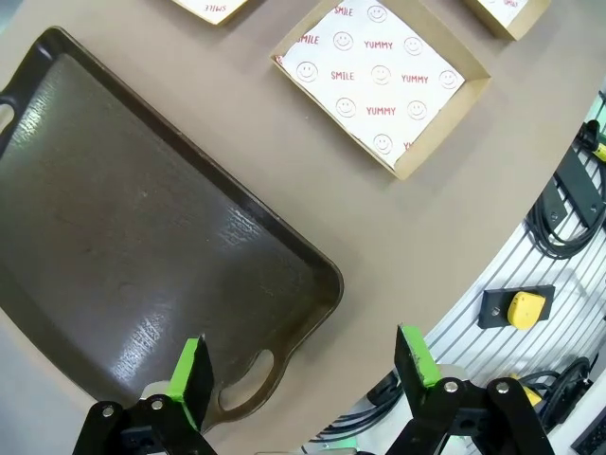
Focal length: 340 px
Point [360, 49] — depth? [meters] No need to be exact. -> 0.27
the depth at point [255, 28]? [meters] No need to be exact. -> 0.26
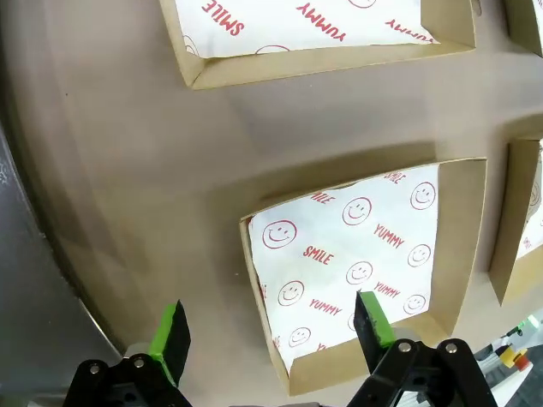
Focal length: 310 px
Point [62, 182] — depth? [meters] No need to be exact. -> 0.13
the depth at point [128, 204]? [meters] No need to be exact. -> 0.14
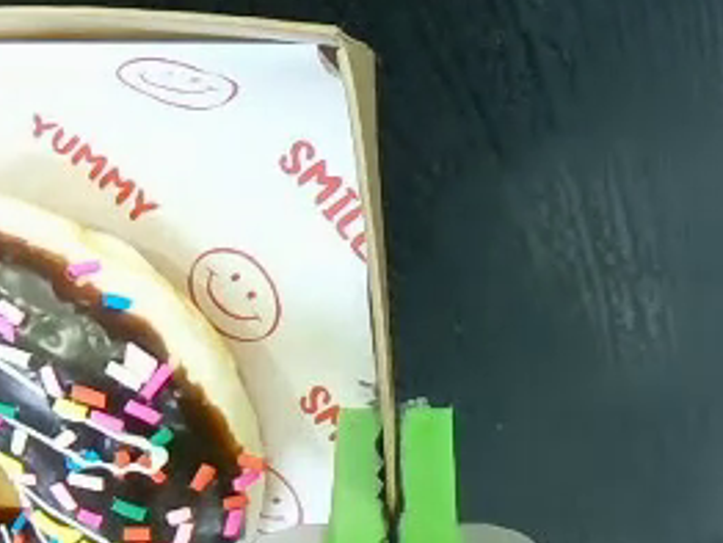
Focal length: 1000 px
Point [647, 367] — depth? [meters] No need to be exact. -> 0.21
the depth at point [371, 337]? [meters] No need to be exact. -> 0.15
